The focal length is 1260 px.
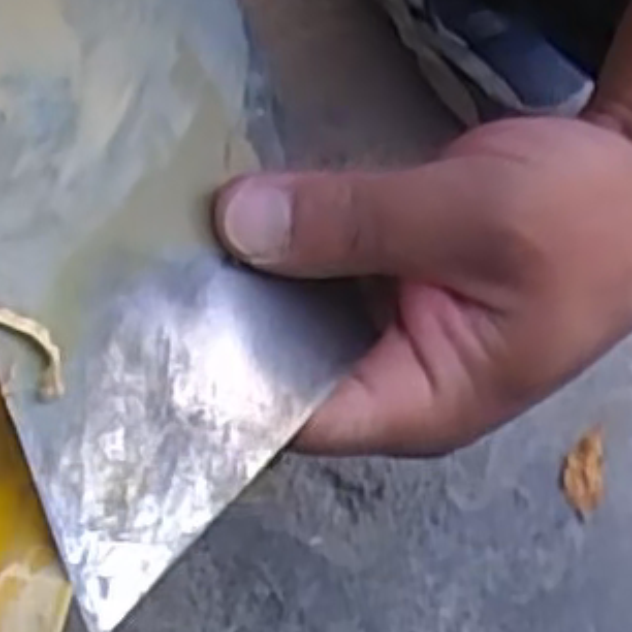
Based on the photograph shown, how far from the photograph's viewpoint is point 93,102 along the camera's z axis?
0.908 ft

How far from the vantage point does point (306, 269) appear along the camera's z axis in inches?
11.31

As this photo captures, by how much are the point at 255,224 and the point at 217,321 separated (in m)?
0.024

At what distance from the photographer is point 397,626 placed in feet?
2.080

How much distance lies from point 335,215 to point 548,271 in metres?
0.049

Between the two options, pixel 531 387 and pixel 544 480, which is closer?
pixel 531 387

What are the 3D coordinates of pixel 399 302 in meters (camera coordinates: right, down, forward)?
(0.020, -0.003, 0.305)

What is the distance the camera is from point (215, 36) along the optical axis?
31.5 cm

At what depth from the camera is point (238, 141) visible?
0.305 m

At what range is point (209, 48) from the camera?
0.312 meters

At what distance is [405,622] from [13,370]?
0.439m

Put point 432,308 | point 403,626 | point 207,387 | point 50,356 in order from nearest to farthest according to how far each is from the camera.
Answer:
point 50,356 → point 207,387 → point 432,308 → point 403,626

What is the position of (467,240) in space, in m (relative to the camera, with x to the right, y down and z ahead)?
(0.033, -0.017, 0.284)

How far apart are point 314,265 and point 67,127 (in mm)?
63

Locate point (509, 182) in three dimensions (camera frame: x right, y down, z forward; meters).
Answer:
(0.043, -0.030, 0.287)

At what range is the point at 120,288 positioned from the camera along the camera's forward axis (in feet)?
0.853

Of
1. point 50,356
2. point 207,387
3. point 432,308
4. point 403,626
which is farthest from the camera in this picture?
point 403,626

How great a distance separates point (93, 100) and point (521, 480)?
43.9 centimetres

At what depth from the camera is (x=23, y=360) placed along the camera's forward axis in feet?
0.771

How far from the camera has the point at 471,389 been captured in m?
0.297

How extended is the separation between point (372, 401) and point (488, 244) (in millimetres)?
44

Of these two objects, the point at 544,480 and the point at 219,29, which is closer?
the point at 219,29
